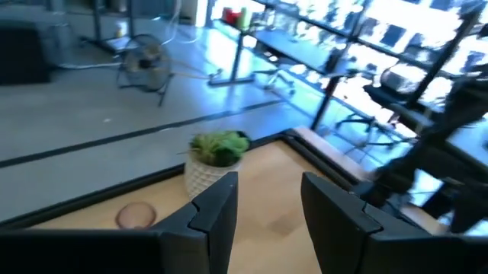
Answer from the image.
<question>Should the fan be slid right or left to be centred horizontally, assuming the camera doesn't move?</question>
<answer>right</answer>
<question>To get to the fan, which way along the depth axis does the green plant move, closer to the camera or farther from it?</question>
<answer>farther</answer>
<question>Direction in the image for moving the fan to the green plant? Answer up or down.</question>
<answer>down</answer>
